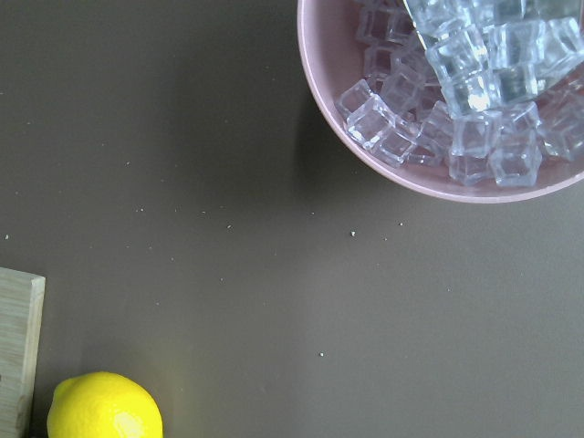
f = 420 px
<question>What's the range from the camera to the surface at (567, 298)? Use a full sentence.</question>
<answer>The surface at (567, 298) appears at a camera distance of 32.2 cm.</answer>
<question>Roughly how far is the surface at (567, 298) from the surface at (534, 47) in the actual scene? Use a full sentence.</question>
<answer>The 3D distance between the surface at (567, 298) and the surface at (534, 47) comes to 19.9 cm.</answer>
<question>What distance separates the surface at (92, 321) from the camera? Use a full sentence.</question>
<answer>The camera sees the surface at (92, 321) at a depth of 36.0 cm.</answer>
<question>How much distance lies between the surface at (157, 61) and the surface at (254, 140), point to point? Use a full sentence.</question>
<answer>As the crow flies, the surface at (157, 61) to the surface at (254, 140) is 10.1 cm.</answer>
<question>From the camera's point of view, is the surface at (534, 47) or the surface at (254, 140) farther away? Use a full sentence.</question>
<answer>Of the pair the surface at (254, 140) and the surface at (534, 47), the one farther out is the surface at (254, 140).</answer>
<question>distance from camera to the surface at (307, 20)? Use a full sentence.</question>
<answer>The camera is separated from the surface at (307, 20) by 23.8 cm.</answer>
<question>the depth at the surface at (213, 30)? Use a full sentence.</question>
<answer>The surface at (213, 30) sits 33.5 cm from the camera.</answer>
